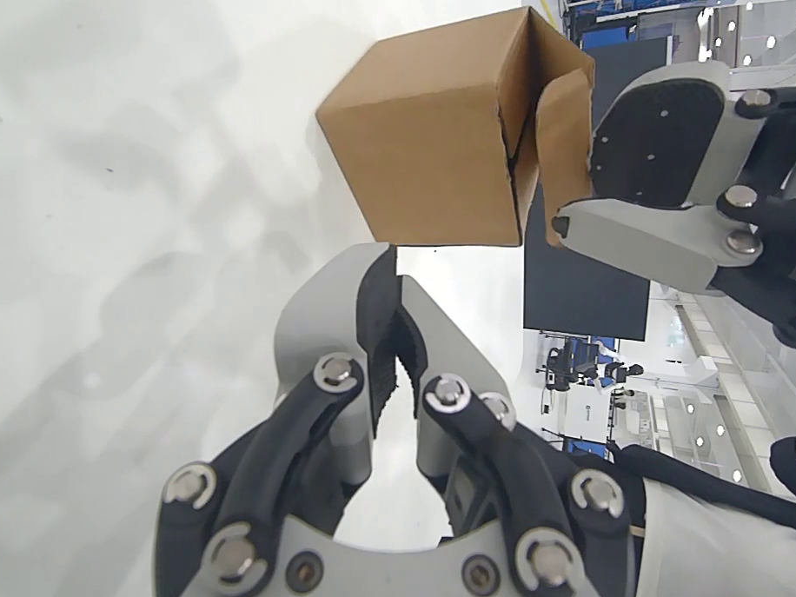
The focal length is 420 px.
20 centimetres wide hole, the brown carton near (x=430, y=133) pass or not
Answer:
Yep.
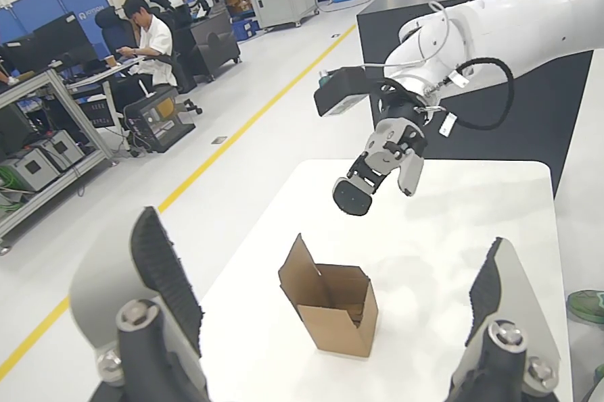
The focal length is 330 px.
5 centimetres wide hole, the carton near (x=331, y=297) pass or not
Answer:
Nope.
